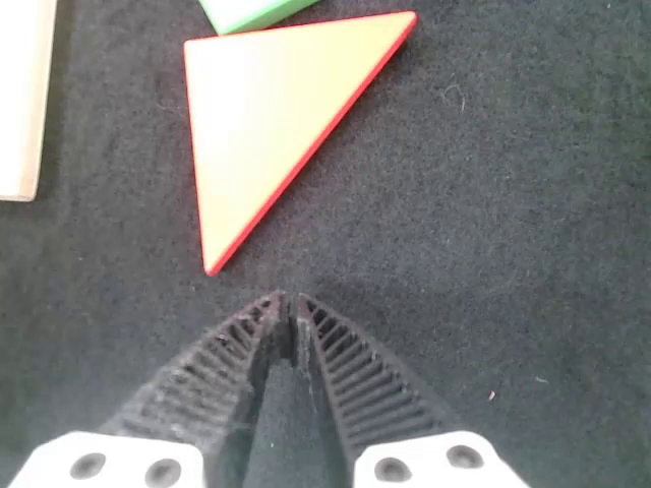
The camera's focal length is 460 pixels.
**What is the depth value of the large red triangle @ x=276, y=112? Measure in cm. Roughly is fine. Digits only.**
13

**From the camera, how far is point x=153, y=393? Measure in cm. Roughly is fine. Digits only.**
9

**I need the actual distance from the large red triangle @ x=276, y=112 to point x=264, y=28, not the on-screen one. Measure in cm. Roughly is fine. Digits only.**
3

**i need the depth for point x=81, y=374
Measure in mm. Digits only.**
139

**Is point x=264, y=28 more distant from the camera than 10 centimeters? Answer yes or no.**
Yes

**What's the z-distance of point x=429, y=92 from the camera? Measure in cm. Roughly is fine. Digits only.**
14

